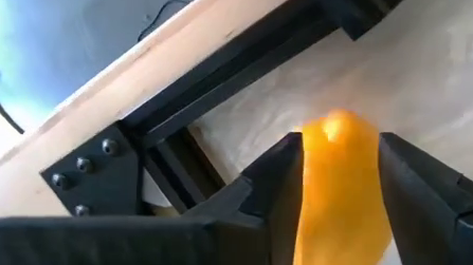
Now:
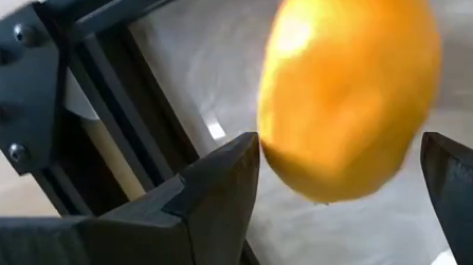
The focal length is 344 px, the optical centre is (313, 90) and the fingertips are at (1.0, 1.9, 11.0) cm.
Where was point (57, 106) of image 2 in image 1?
[138, 200]
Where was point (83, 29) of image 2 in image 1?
[155, 136]
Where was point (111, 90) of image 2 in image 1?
[180, 180]
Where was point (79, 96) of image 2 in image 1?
[154, 189]
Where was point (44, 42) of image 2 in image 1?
[126, 151]
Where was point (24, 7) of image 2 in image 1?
[110, 126]
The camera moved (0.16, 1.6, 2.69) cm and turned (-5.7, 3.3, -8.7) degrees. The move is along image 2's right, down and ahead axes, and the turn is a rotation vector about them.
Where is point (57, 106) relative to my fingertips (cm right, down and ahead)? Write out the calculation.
Match in image 1: (138, 200)
Lens distortion: small
Corrected for the turn = (138, 200) rotated by (5.7, -3.3, 8.7) degrees = (104, 137)
Parallax in x = 104 - 57 = 47 px
Pixels from centre = 104 - 313 = -209 px
Depth = (focal length * move right - pixels from centre * move ahead) / parallax = (344 * 0.16 - (-209) * 2.69) / 47 = (55.04 - (-562.21)) / 47 = 617.25 / 47 = 13.1 cm
Right of the camera ~ -9.9 cm
Down from the camera ~ 0.6 cm
From the fingertips = (right, down, depth) - fingertips = (-9.9, 0.6, 13.1) - (1.0, 1.9, 11.0) = (-10.9, -1.3, 2.1) cm
Would the fingertips close on that exact spot? no
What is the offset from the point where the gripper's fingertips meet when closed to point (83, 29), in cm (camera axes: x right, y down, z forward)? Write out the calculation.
Match in image 1: (155, 136)
Lens distortion: small
Corrected for the turn = (155, 136) rotated by (5.7, -3.3, 8.7) degrees = (129, 76)
Parallax in y = 76 - 29 = 47 px
Pixels from centre = 76 - 90 = -14 px
Depth = (focal length * move down - pixels from centre * move ahead) / parallax = (344 * 1.6 - (-14) * 2.69) / 47 = (550.4 - (-37.66)) / 47 = 588.06 / 47 = 12.5 cm
Right of the camera ~ -8.5 cm
Down from the camera ~ -2.3 cm
From the fingertips = (right, down, depth) - fingertips = (-8.5, -2.3, 12.5) - (1.0, 1.9, 11.0) = (-9.5, -4.2, 1.5) cm
Would the fingertips close on that exact spot? no
